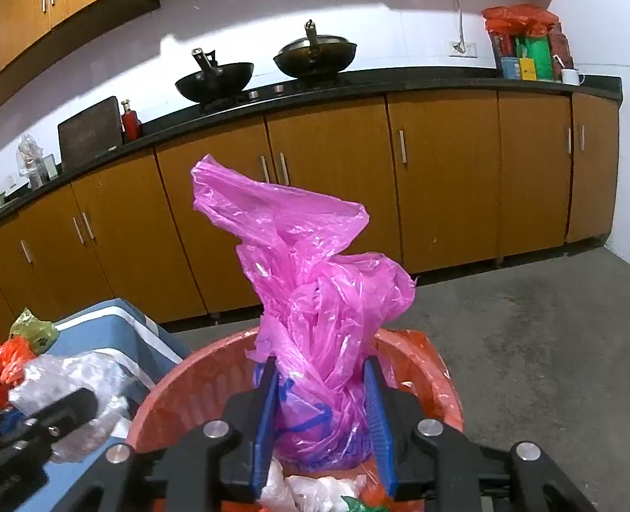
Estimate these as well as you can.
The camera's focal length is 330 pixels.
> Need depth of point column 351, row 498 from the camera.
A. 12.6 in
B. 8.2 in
A
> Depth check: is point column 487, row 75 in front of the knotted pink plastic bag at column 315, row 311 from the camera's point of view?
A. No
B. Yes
A
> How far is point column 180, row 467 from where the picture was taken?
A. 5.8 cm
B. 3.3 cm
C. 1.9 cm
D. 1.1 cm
A
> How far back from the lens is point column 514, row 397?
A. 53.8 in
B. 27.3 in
B
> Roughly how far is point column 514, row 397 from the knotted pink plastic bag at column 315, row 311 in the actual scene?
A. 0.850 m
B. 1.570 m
A
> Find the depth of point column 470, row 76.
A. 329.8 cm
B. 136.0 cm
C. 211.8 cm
B
